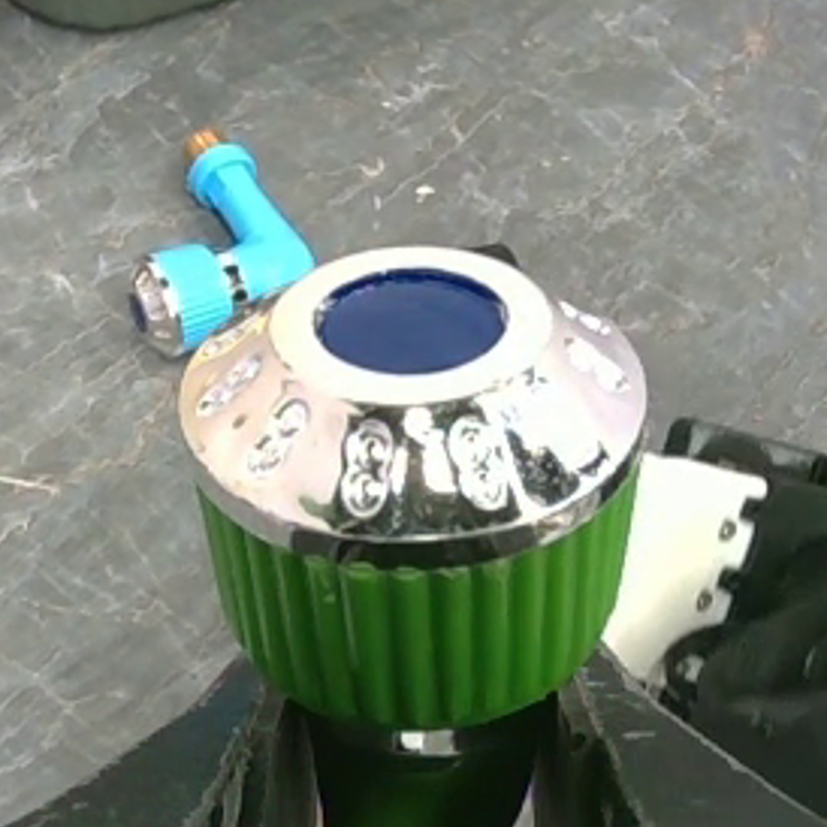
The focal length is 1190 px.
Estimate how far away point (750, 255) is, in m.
0.55
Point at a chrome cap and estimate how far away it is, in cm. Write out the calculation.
Location: (415, 411)
Edge pixels: (182, 405), (644, 405)
Apparent size = 644 - 182 = 462 px
True size: about 3.7 cm
Depth = focal length * true size / apparent size = 1190 * 3.7 / 462 = 9.5 cm
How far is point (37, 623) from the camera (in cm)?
38.9
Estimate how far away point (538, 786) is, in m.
0.12
